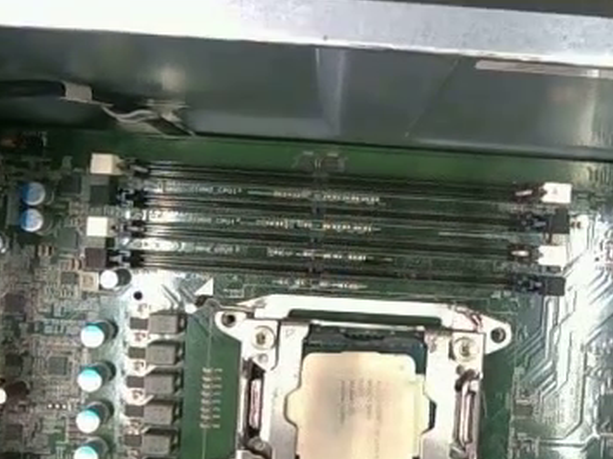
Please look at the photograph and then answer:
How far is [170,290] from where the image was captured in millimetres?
245

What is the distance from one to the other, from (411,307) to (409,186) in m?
0.043

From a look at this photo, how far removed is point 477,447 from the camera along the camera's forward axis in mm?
235

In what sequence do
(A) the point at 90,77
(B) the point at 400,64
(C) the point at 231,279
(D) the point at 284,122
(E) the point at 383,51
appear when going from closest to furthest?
(E) the point at 383,51, (B) the point at 400,64, (A) the point at 90,77, (D) the point at 284,122, (C) the point at 231,279

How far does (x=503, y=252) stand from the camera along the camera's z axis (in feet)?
0.780

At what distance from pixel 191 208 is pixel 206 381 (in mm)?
61

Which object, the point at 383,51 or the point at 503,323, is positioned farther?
the point at 503,323

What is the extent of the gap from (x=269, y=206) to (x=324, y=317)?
0.143ft

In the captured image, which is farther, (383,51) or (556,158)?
(556,158)

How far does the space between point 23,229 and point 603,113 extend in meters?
0.194

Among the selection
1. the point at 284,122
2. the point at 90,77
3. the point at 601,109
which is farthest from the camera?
the point at 284,122

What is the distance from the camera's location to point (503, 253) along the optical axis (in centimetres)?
23.8

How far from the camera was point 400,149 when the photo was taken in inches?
9.31

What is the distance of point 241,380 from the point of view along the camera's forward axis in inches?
9.37

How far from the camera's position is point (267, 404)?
0.771 ft

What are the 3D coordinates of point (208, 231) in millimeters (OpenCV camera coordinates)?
(-34, 1, 244)

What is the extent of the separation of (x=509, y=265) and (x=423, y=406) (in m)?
0.058

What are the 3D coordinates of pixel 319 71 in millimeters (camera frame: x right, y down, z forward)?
(3, -36, 160)

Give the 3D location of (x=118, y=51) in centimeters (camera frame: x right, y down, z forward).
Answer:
(-4.4, -4.2, 16.4)

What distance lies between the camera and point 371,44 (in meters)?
0.092

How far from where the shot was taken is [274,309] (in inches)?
9.52

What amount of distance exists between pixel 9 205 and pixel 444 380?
0.165 m
